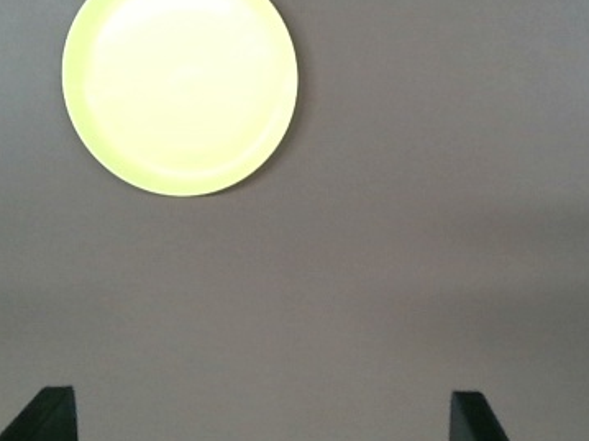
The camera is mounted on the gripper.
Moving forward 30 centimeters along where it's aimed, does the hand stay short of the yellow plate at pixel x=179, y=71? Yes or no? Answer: yes
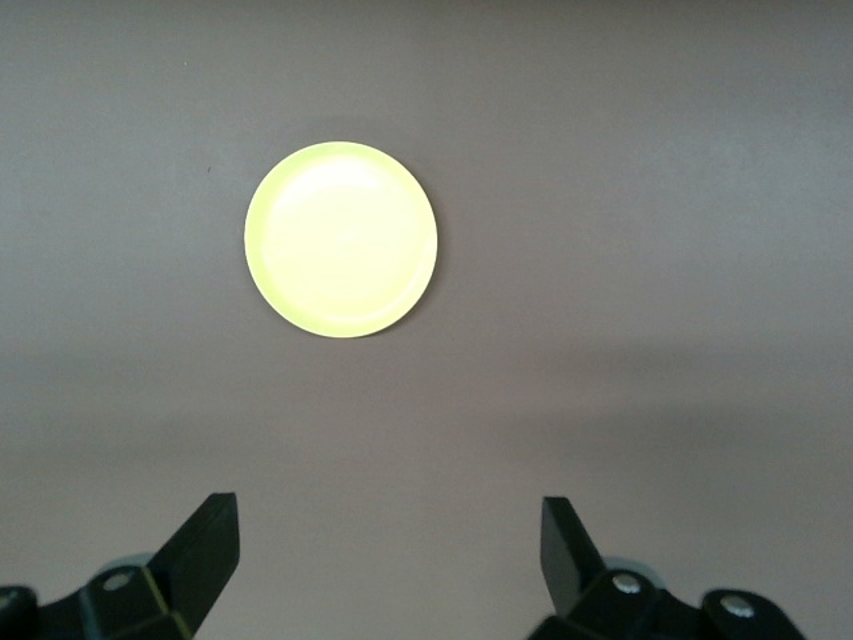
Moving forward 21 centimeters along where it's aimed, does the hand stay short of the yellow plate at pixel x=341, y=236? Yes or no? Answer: yes
